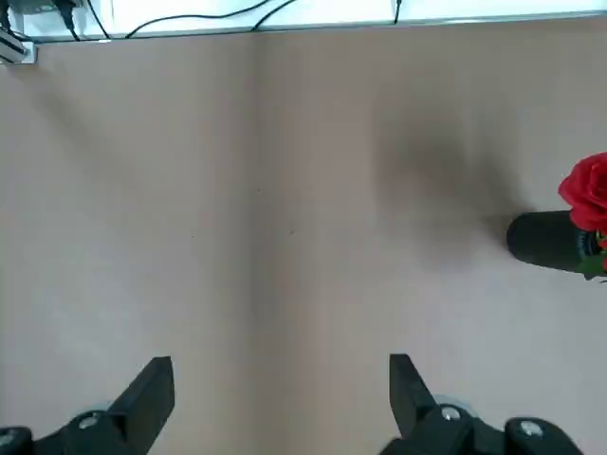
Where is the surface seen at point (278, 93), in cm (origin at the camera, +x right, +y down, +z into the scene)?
(-5.0, -25.8, 69.5)

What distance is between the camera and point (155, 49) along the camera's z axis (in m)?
0.70

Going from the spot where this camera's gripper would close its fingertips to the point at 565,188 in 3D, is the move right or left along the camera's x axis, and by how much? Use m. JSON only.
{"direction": "right", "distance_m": 0.301}

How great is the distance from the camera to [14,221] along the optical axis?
0.71m

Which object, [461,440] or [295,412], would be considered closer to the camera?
[461,440]

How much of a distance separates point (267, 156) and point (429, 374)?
0.51 m

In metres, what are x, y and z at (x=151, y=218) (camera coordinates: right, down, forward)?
(-0.295, -0.021, 0.704)

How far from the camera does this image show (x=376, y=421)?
27.32 inches

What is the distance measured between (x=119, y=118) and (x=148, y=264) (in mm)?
289

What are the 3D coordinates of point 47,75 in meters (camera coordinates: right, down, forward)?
(-0.498, -0.299, 0.707)

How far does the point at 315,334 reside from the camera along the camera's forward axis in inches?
27.45

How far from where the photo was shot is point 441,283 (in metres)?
0.69

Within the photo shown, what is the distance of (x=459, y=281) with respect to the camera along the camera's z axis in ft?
2.25

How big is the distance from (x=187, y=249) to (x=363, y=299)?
34.9 centimetres

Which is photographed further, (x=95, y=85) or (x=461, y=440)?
(x=95, y=85)

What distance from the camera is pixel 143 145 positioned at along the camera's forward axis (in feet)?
2.31

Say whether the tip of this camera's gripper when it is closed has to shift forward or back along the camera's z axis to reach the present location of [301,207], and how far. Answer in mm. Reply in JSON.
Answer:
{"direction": "forward", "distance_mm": 540}

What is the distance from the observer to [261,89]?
0.70 meters

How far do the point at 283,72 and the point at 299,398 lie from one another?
2.041 feet

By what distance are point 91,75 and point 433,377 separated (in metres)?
0.88

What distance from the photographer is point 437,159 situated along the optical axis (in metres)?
0.69

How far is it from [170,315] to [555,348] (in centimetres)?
73.1

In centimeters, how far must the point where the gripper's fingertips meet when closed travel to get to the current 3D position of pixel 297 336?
56.3

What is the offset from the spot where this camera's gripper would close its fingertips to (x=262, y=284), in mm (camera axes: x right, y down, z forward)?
(-72, 51, 544)
